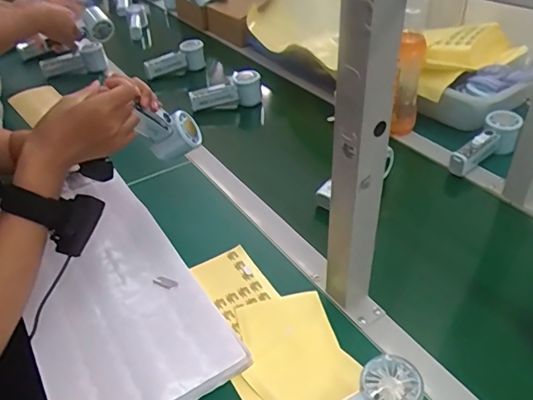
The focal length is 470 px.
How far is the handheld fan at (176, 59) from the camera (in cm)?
114.7
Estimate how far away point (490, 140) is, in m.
0.769
